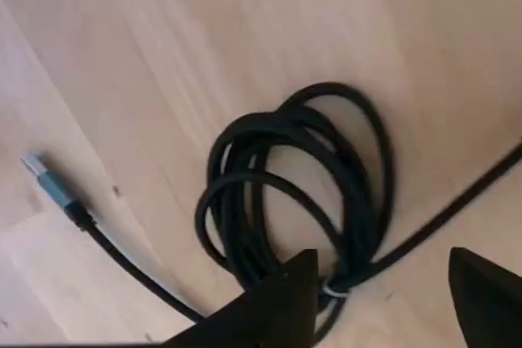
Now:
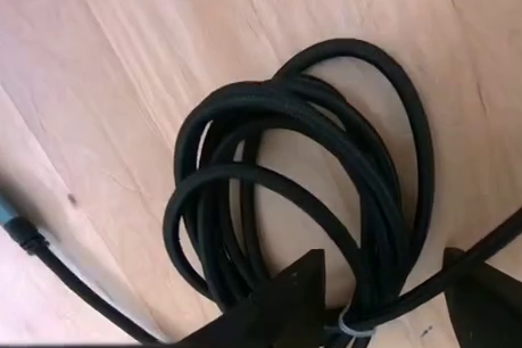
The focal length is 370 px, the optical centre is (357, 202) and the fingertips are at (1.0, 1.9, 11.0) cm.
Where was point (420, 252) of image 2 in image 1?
[383, 233]
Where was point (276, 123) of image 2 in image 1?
[281, 141]
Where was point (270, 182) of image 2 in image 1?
[275, 184]
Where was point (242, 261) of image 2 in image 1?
[254, 244]
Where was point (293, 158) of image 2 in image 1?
[291, 162]
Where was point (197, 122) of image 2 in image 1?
[223, 142]
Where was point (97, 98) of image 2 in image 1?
[139, 111]
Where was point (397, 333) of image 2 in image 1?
[367, 296]
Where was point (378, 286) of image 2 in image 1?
[352, 257]
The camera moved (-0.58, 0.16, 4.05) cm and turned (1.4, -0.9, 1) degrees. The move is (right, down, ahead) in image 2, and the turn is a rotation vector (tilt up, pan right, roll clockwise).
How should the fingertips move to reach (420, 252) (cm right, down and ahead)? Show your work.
In image 1: (383, 233)
Lens distortion: small
With the camera's turn undone = (383, 233) rotated by (-1.4, 0.9, -1) degrees = (390, 242)
Disparity in x = 390 − 420 = -30 px
Pixels from centre = 390 − 357 = 33 px
Depth = (focal length × move right − pixels from centre × move ahead) ÷ disparity = (370 × (-0.58) − 33 × 4.05) ÷ (-30) = (-214.6 − 133.65) ÷ (-30) = -348.25 ÷ (-30) = 11.6 cm
Right of the camera = (x − centre x) × depth ÷ focal length = (420 − 357) × 11.6 ÷ 370 = 2.0 cm
Down from the camera = (y − centre y) × depth ÷ focal length = (252 − 202) × 11.6 ÷ 370 = 1.6 cm
From the fingertips = (right, down, depth) − fingertips = (2.0, 1.6, 11.6) − (1.0, 1.9, 11.0) = (1.0, -0.3, 0.6) cm
If I closed now, would that point be between the fingertips? maybe
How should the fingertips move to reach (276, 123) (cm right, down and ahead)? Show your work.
In image 1: (281, 141)
Lens distortion: small
With the camera's turn undone = (281, 141) rotated by (-1.4, 0.9, -1) degrees = (286, 152)
Disparity in y = 152 − 123 = 29 px
Pixels from centre = 152 − 202 = -50 px
Depth = (focal length × move down − pixels from centre × move ahead) ÷ disparity = (370 × 0.16 − (-50) × 4.05) ÷ 29 = (59.2 − (-202.5)) ÷ 29 = 261.7 ÷ 29 = 9.0 cm
Right of the camera = (x − centre x) × depth ÷ focal length = (276 − 357) × 9.0 ÷ 370 = -2.0 cm
Down from the camera = (y − centre y) × depth ÷ focal length = (123 − 202) × 9.0 ÷ 370 = -1.9 cm
From the fingertips = (right, down, depth) − fingertips = (-2.0, -1.9, 9.0) − (1.0, 1.9, 11.0) = (-3.0, -3.8, -2.0) cm
If I closed now, would that point be between the fingertips? no
